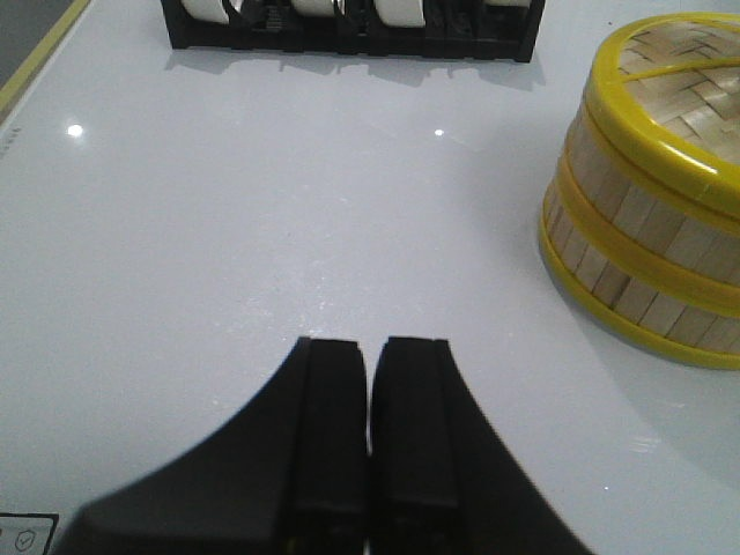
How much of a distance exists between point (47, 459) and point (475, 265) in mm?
307

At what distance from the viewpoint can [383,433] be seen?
8.7 cm

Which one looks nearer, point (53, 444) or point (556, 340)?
point (53, 444)

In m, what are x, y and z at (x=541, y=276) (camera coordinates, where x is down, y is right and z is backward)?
(0.019, 0.129, -0.430)

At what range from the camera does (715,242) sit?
0.314 meters

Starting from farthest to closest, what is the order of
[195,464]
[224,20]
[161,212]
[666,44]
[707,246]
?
[224,20]
[161,212]
[666,44]
[707,246]
[195,464]

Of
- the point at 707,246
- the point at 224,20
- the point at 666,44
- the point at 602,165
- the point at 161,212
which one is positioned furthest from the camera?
the point at 224,20

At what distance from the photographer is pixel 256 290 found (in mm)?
413

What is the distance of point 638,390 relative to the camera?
1.210 feet

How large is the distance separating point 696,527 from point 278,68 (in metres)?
0.543

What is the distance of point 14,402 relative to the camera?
349 millimetres

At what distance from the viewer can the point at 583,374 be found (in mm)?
376

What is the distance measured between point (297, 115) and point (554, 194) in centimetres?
26.6

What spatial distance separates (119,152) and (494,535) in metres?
0.523

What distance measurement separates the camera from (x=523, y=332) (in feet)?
1.299

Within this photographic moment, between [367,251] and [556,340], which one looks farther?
[367,251]

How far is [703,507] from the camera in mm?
320

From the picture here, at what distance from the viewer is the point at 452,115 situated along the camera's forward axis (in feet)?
1.874

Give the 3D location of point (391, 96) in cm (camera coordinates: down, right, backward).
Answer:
(-16.1, 2.1, -59.0)

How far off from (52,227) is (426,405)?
0.443 m

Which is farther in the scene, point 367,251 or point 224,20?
point 224,20

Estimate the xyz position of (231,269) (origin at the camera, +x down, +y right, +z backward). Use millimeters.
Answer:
(14, -104, -425)

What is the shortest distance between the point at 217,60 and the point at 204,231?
0.859 ft
